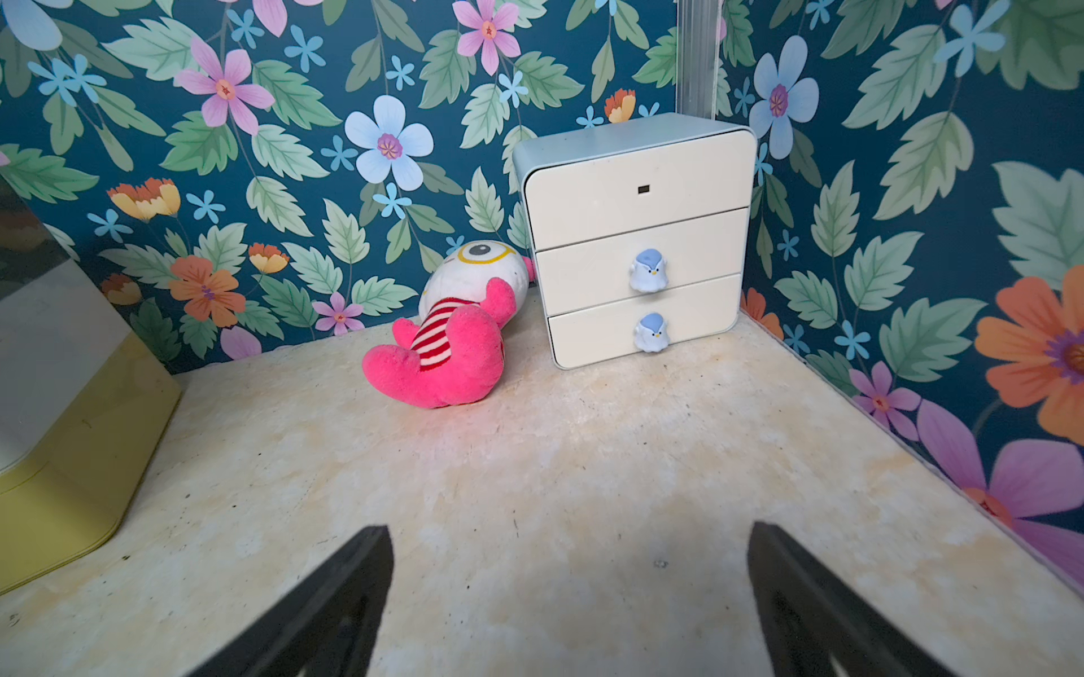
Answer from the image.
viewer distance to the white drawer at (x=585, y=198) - 278 mm
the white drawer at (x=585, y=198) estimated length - 177 mm
